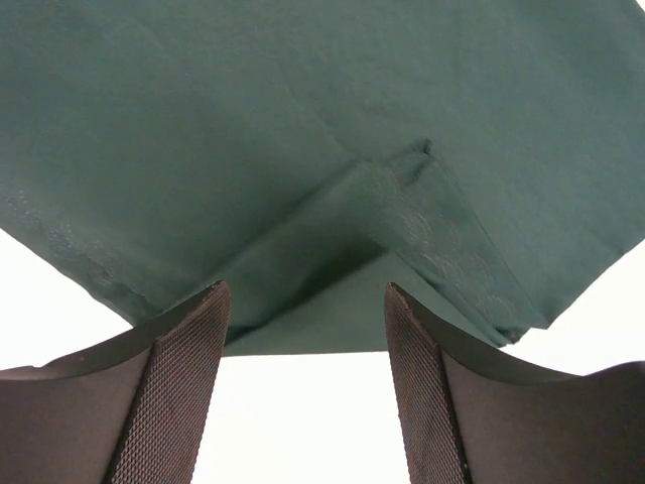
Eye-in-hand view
From where this photo was taken, how far away is the spot at [46, 178]?
Options: 419 millimeters | 254 millimeters
254 millimeters
Please compare the spot at [432, 438] and the spot at [524, 170] and say which is nearer to the camera.
Options: the spot at [432, 438] | the spot at [524, 170]
the spot at [432, 438]
Camera-to-spot at [268, 373] range?
Options: 36 millimeters | 150 millimeters | 307 millimeters | 73 millimeters
307 millimeters
Tell me: the spot at [500, 58] or the spot at [188, 393], which is nearer the camera?
Options: the spot at [500, 58] | the spot at [188, 393]
the spot at [188, 393]
